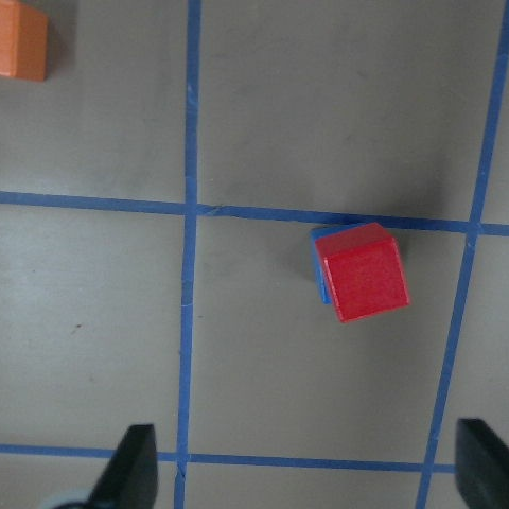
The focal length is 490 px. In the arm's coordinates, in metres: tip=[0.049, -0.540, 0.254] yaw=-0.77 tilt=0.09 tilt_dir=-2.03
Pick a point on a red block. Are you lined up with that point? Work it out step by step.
Red block: pixel (360, 257)
Where the gripper would land: (271, 261)
Offset right in the image ≈ 0.053 m
Offset up in the image ≈ 0.023 m
Image right, in the arm's axes = (cos(yaw), sin(yaw)) = (cos(-0.77), sin(-0.77)) = (0.718, -0.696)
Image up, in the arm's axes = (-sin(yaw), cos(yaw)) = (0.696, 0.718)
Move = offset right * image right + offset up * image up = 0.053 * (0.718, -0.696) + 0.023 * (0.696, 0.718) = (0.054, -0.020) m
Goal = tip + move = (0.049, -0.540) + (0.054, -0.020) = (0.103, -0.560) m
Length of the move = sqrt(0.054^2 + (-0.020)^2) = 0.058 m
Lined up (within 0.02 m)? 0.058 >= 0.02, so no
